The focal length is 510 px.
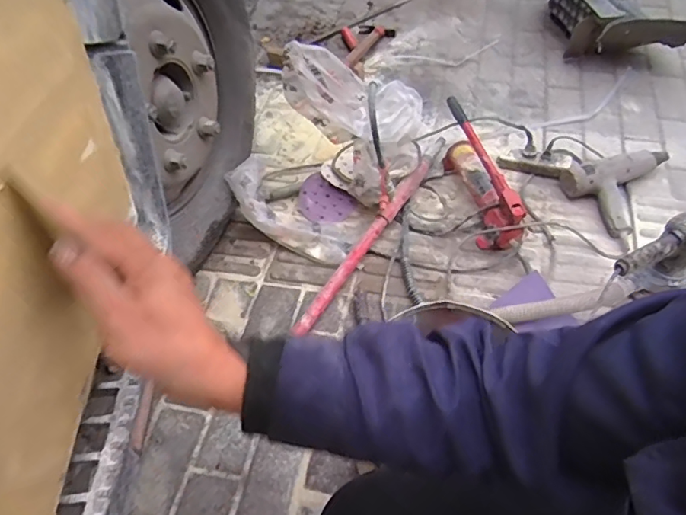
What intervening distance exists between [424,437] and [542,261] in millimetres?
810

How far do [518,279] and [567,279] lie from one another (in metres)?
0.107

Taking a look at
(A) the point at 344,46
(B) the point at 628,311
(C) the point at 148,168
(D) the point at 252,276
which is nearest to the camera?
(B) the point at 628,311

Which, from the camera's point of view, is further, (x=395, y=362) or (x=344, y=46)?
(x=344, y=46)

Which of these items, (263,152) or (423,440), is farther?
(263,152)

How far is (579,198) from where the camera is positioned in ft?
3.802

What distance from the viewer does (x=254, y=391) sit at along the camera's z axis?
374 millimetres

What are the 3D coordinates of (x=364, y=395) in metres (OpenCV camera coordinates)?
(0.016, 0.102, 0.382)

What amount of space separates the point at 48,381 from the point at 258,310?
2.268ft

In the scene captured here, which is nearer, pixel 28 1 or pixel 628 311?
pixel 628 311

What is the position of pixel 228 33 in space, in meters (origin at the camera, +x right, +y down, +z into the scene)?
(-0.239, -0.469, 1.097)

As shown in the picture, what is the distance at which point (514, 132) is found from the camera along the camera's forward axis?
1280 mm

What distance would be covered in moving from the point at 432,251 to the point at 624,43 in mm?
879

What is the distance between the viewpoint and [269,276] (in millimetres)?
1154

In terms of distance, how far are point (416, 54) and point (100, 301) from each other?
143.7cm

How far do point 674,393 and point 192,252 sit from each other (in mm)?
971

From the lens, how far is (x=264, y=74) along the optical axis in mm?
1594

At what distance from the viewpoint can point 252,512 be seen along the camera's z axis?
860 millimetres

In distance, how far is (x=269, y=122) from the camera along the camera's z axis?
1.475 meters

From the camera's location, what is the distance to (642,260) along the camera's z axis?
86.7cm

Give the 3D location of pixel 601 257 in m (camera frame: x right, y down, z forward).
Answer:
(0.552, -0.001, 1.058)

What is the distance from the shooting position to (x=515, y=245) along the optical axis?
1.085m

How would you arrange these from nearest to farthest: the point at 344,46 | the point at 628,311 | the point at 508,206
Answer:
1. the point at 628,311
2. the point at 508,206
3. the point at 344,46
